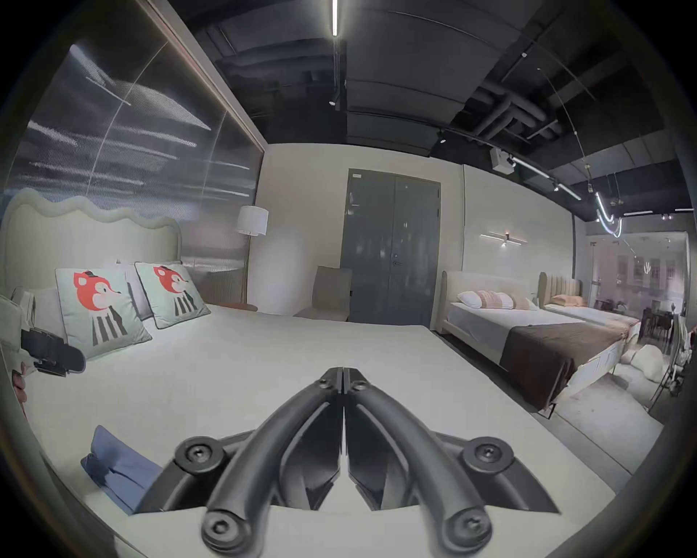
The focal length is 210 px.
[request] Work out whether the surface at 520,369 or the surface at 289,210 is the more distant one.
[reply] surface at 289,210
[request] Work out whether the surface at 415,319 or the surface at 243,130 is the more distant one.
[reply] surface at 415,319
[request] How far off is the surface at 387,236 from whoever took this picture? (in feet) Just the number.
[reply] 9.5
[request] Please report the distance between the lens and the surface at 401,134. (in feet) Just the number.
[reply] 7.8
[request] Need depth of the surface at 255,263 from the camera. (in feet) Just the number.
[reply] 9.1
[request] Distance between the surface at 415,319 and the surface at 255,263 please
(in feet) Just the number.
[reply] 8.3
